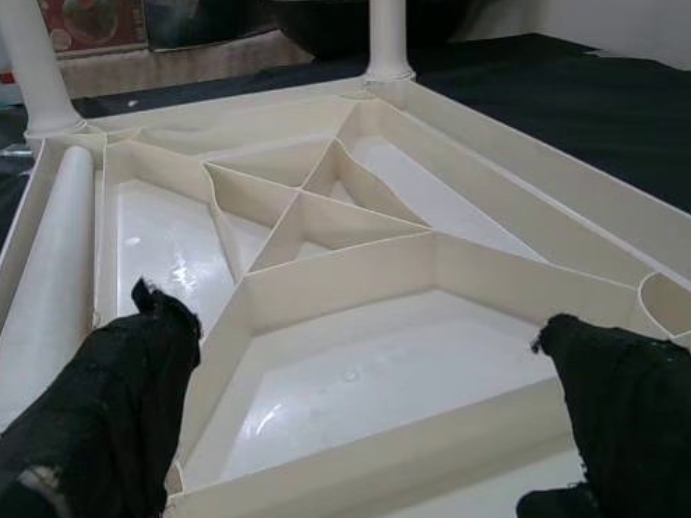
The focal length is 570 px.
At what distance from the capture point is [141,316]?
9.2 cm

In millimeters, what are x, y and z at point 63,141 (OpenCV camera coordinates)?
(-234, -97, 473)

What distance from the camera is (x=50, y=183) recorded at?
414mm

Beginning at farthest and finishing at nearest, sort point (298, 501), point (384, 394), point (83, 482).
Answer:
point (384, 394) > point (298, 501) > point (83, 482)

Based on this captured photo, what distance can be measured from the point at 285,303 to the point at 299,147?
0.607ft

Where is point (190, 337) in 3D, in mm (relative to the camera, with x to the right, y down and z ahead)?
(-27, 14, 101)

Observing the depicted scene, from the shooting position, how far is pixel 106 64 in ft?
3.27

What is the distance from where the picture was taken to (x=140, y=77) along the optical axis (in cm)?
102.2

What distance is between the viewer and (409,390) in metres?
0.24

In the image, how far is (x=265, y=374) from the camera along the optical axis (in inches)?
9.85

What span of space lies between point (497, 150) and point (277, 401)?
0.26 m

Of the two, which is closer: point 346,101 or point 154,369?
point 154,369

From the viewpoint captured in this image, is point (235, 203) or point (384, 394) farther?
point (235, 203)

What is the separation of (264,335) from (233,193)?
14.1cm

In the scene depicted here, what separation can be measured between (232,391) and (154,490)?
0.537ft

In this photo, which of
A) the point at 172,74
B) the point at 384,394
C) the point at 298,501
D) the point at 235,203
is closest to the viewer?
the point at 298,501

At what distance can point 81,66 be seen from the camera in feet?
3.23

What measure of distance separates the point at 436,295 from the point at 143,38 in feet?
2.99

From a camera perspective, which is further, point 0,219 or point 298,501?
point 0,219

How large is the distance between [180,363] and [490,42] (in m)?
0.85

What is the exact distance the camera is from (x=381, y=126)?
512 mm

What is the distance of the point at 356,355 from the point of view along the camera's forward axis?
0.847 ft

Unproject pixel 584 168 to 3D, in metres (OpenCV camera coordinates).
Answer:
(0.142, -0.054, 0.343)
